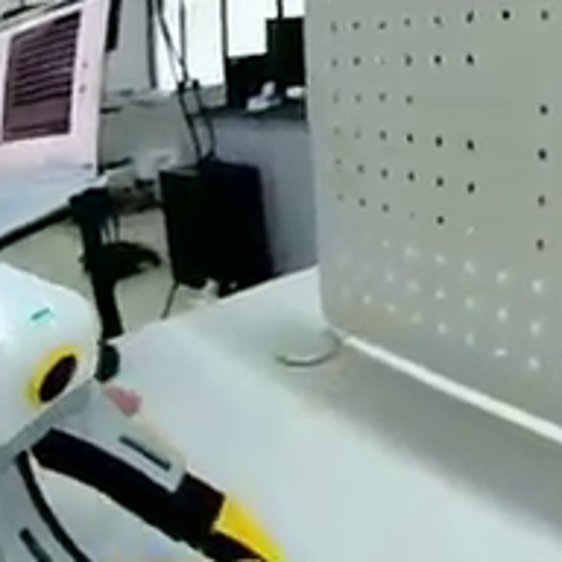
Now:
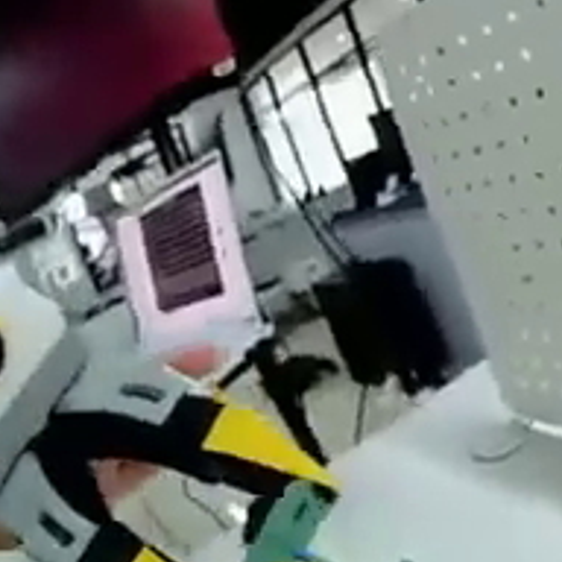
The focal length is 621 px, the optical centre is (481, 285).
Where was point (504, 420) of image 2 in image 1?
[318, 328]
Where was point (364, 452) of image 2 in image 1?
[164, 332]
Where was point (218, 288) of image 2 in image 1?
[64, 125]
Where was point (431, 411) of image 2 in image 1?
[244, 305]
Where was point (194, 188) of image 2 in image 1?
[74, 16]
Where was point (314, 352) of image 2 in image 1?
[142, 241]
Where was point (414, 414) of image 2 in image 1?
[225, 305]
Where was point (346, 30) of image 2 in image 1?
out of view
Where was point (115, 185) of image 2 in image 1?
[1, 22]
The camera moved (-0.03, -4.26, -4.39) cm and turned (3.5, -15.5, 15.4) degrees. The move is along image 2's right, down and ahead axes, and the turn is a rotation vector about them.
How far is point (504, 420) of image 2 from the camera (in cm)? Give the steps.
Match in image 1: (318, 328)
Lens distortion: small
Without the rotation = (318, 328) rotated by (-3.5, 15.5, -15.4) degrees = (509, 383)
Disparity in y = 383 − 420 = -37 px
Pixels from centre = 383 − 285 = 98 px
Depth = (focal length × move down − pixels from centre × move ahead) ÷ disparity = (621 × (-4.26) − 98 × (-4.39)) ÷ (-37) = (-2645.46 − (-430.22)) ÷ (-37) = -2215.24 ÷ (-37) = 59.9 cm
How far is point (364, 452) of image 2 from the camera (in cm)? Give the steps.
Match in image 1: (164, 332)
Lens distortion: too large to triangulate
Estimated depth ≈ 63.3 cm
